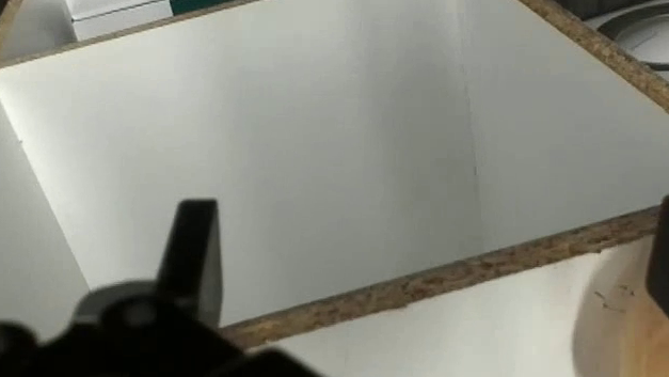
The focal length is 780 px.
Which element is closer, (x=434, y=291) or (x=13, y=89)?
(x=434, y=291)

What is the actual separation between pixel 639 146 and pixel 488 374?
105 millimetres

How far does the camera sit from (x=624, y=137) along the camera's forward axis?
0.292m

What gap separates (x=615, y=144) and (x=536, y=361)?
0.105m

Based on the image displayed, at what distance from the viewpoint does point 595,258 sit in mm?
219

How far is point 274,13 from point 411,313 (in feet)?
0.896

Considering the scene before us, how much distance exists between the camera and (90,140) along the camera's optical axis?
465 mm

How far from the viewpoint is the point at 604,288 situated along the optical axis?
0.225 m

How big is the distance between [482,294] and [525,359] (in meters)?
0.033

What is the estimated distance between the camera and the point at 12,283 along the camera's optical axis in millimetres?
376

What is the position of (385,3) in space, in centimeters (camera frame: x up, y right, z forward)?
(10.6, 2.9, 45.4)

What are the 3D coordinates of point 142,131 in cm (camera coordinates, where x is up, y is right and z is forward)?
(3.4, -11.6, 47.1)

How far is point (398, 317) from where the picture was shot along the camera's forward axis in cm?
21.5

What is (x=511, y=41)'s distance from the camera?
38.7 cm

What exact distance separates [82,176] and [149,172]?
0.132ft

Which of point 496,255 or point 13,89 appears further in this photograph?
point 13,89

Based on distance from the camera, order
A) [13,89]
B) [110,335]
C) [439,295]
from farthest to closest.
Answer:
[13,89] > [439,295] > [110,335]

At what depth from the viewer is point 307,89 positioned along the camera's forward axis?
476 mm

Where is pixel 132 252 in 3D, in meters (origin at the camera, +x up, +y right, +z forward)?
(-0.042, -0.132, 0.508)

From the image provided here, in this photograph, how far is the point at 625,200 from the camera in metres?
0.301

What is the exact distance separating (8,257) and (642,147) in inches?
11.48

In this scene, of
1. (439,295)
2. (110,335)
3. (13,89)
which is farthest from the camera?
(13,89)
